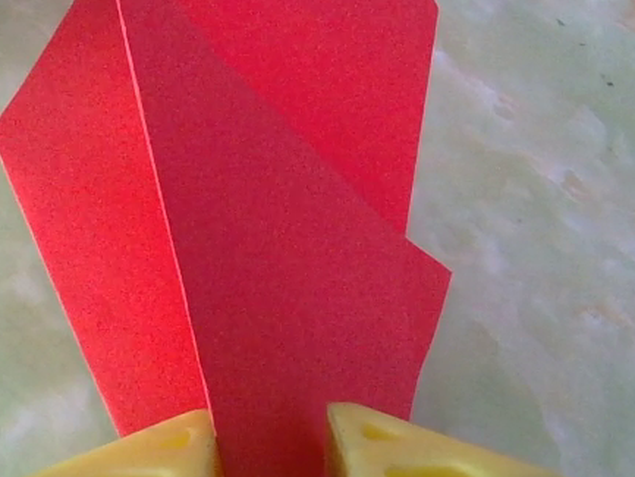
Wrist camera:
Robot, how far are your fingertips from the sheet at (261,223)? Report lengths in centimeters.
3.6 cm

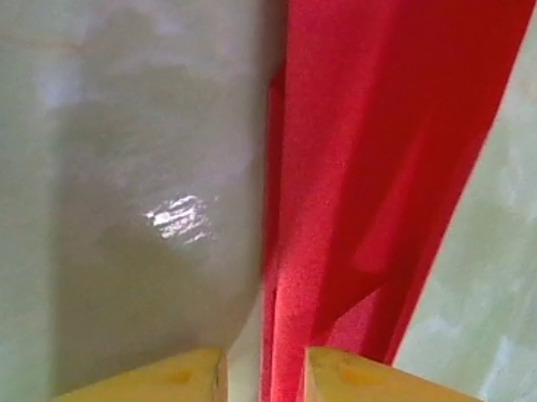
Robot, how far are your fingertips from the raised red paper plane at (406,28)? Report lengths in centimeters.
6.2 cm

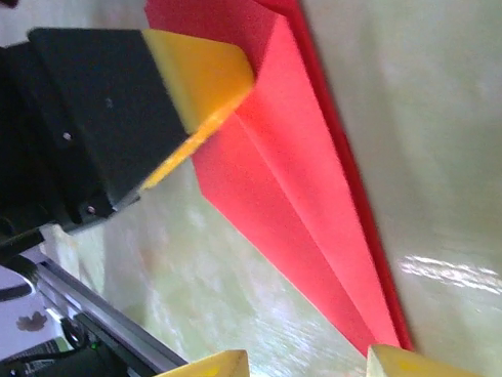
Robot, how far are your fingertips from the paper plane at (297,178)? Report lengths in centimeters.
7.4 cm

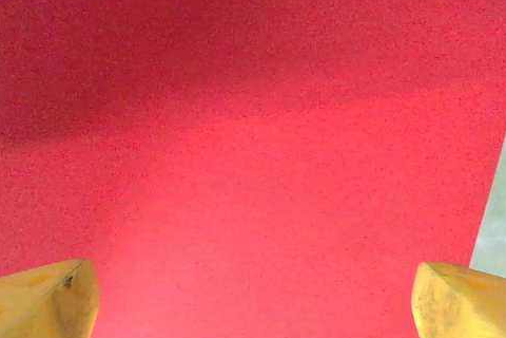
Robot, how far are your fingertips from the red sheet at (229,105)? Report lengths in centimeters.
5.0 cm

